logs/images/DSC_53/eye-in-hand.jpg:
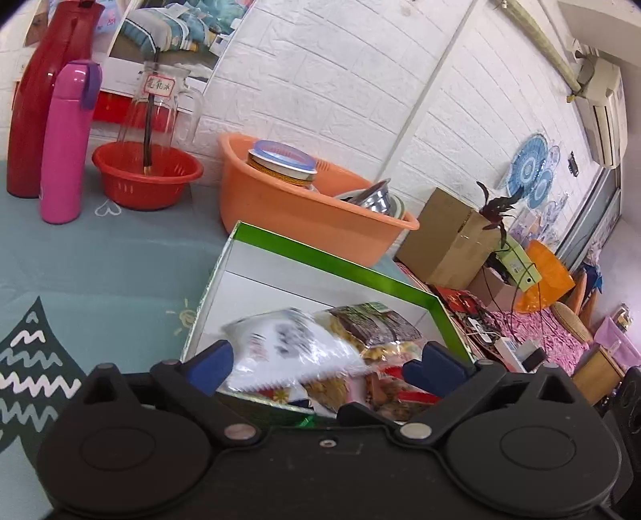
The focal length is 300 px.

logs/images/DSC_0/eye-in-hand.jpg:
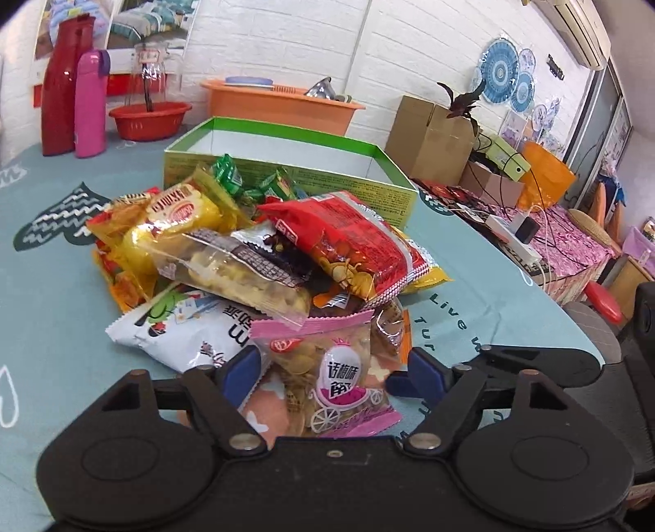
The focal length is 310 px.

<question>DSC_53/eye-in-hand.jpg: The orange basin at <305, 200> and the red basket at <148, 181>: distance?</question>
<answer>20.3 centimetres or so.</answer>
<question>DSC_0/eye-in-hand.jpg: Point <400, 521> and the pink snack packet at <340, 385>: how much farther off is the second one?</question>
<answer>Approximately 10.0 centimetres.</answer>
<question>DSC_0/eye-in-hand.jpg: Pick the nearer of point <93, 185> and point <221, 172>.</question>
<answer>It's point <221, 172>.</answer>
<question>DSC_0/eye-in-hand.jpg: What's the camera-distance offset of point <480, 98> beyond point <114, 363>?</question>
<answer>About 79.8 centimetres further away.</answer>
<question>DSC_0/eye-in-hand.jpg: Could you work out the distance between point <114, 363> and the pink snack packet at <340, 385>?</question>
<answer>~14.2 centimetres</answer>
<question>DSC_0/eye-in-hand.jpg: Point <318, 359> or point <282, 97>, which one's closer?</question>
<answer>Should be point <318, 359>.</answer>
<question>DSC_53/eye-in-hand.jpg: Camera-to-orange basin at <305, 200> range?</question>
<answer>It's roughly 34.9 centimetres from the lens.</answer>
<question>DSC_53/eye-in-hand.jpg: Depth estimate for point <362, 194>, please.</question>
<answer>I'd say 42.7 centimetres.</answer>
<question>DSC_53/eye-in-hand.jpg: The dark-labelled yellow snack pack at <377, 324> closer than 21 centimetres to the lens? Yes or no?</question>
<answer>no</answer>
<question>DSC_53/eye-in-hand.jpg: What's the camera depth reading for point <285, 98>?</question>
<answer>Around 48.3 centimetres.</answer>
